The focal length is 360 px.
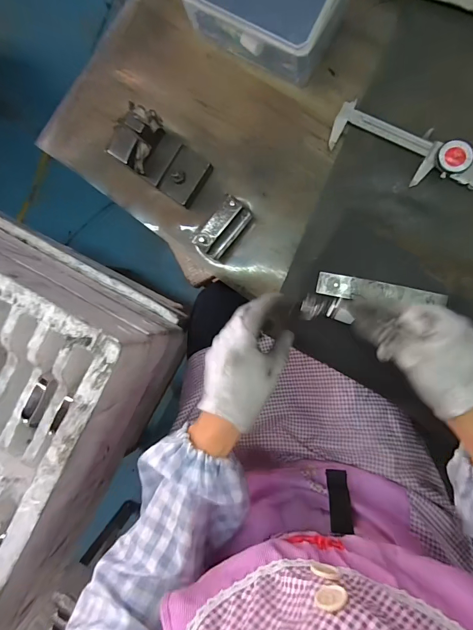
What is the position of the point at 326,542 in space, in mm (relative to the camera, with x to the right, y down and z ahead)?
(78, 196, 306)

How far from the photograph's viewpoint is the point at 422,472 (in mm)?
455

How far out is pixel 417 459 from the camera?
461 mm

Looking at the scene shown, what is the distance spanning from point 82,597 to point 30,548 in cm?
7.4

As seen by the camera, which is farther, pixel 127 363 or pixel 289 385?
pixel 289 385

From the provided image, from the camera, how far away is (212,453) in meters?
0.33

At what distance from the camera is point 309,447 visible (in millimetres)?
504

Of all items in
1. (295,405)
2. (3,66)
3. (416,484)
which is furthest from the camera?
(3,66)

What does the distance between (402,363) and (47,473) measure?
1.161 ft

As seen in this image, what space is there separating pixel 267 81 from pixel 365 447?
19.32 inches

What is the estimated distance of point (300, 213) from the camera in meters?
0.44

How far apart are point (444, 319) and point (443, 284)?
13.4cm

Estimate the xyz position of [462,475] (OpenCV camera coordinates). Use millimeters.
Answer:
(205, 146, 324)

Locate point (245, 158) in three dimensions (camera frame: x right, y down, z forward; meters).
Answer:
(0.012, -0.197, 0.450)

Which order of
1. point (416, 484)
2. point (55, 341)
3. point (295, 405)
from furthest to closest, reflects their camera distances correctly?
point (295, 405), point (416, 484), point (55, 341)

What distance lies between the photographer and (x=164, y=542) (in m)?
0.33

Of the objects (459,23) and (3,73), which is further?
(3,73)

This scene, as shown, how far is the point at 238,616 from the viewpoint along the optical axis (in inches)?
9.28

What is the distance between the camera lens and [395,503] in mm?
426

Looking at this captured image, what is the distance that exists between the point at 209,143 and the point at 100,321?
26.3 cm

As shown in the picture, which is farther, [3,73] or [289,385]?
[3,73]

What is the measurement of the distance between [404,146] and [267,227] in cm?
18.5

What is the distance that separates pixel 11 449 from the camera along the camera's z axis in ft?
1.30
